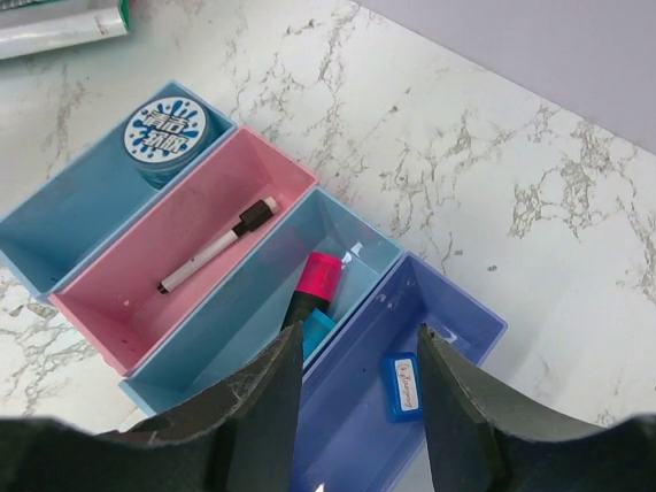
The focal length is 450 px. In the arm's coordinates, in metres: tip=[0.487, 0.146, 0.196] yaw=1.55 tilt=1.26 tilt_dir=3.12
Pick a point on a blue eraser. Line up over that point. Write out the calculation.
Blue eraser: at (399, 368)
Spot straight below the gripper: (364, 404)
Error right in the picture ≈ 0.021 m
Error up in the picture ≈ 0.014 m
Picture right, in the arm's axes = (cos(yaw), sin(yaw)) = (cos(1.55), sin(1.55)) = (0.021, 1.000)
Picture up, in the arm's axes = (-sin(yaw), cos(yaw)) = (-1.000, 0.021)
Move = error right × picture right + error up × picture up = 0.021 × (0.021, 1.000) + 0.014 × (-1.000, 0.021) = (-0.014, 0.021) m
Target = tip + move = (0.487, 0.146) + (-0.014, 0.021) = (0.473, 0.167) m
Length of the move = √((-0.014)² + 0.021²) = 0.025 m
Lined up before moving (within 0.02 m)? 0.025 ≥ 0.02, so no
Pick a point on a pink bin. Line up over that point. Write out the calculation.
Pink bin: at (113, 304)
Spot straight below the gripper: (364, 404)
Error right in the picture ≈ -0.176 m
Error up in the picture ≈ 0.067 m
Picture right, in the arm's axes = (cos(yaw), sin(yaw)) = (cos(1.55), sin(1.55)) = (0.021, 1.000)
Picture up, in the arm's axes = (-sin(yaw), cos(yaw)) = (-1.000, 0.021)
Move = error right × picture right + error up × picture up = -0.176 × (0.021, 1.000) + 0.067 × (-1.000, 0.021) = (-0.071, -0.175) m
Target = tip + move = (0.487, 0.146) + (-0.071, -0.175) = (0.416, -0.029) m
Length of the move = √((-0.071)² + (-0.175)²) = 0.189 m
Lined up before moving (within 0.02 m)? 0.189 ≥ 0.02, so no
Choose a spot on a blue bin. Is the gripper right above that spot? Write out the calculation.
Blue bin: at (67, 223)
Spot straight below the gripper: (364, 404)
Error right in the picture ≈ -0.219 m
Error up in the picture ≈ 0.127 m
Picture right, in the arm's axes = (cos(yaw), sin(yaw)) = (cos(1.55), sin(1.55)) = (0.021, 1.000)
Picture up, in the arm's axes = (-sin(yaw), cos(yaw)) = (-1.000, 0.021)
Move = error right × picture right + error up × picture up = -0.219 × (0.021, 1.000) + 0.127 × (-1.000, 0.021) = (-0.132, -0.216) m
Target = tip + move = (0.487, 0.146) + (-0.132, -0.216) = (0.355, -0.070) m
Length of the move = √((-0.132)² + (-0.216)²) = 0.253 m
Lined up (within 0.02 m)? 0.253 ≥ 0.02, so no
